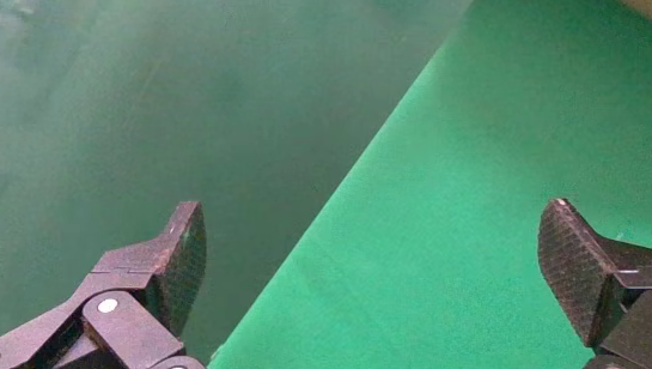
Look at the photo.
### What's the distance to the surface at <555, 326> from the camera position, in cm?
25.4 cm

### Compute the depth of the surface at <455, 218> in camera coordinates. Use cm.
29.5 cm

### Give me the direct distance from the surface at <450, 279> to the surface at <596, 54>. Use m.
0.141 m

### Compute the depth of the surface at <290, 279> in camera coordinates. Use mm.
367 mm

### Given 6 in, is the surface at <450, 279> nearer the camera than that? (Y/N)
N

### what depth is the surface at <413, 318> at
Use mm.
305 mm

